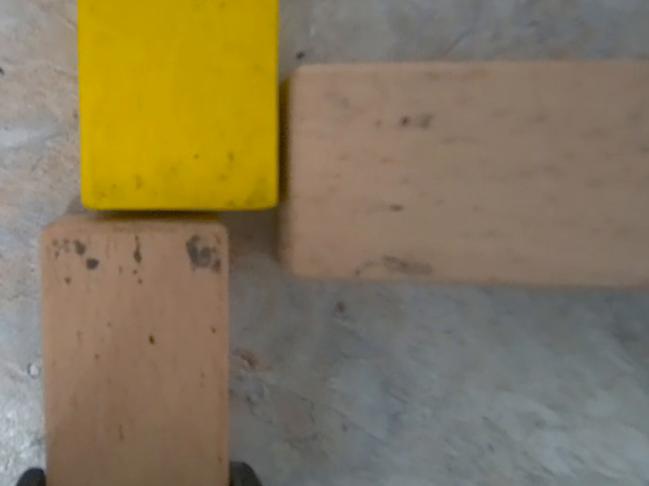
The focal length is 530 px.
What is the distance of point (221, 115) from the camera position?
77mm

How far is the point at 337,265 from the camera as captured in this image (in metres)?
0.09

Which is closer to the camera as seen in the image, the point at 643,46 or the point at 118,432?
the point at 118,432

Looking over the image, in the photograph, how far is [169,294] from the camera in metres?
0.08

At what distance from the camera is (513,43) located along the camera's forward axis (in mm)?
102

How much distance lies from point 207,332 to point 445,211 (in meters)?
0.04

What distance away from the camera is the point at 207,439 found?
0.270ft

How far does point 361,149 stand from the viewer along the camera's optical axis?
0.08m

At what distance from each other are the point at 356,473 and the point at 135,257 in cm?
5.8

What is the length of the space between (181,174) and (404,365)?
2.09 inches

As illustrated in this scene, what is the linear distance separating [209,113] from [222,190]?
0.01 metres

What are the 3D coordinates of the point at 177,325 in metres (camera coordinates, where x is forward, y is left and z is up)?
(0.078, 0.022, -0.012)

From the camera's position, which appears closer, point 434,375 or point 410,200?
point 410,200

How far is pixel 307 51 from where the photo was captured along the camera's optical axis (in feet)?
0.31

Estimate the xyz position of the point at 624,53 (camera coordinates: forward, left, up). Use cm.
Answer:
(10.6, -4.5, 3.0)

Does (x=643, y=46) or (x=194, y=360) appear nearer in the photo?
(x=194, y=360)

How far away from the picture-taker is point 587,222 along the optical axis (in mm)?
92

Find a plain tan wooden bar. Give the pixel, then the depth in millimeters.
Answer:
(135, 381), 78 millimeters
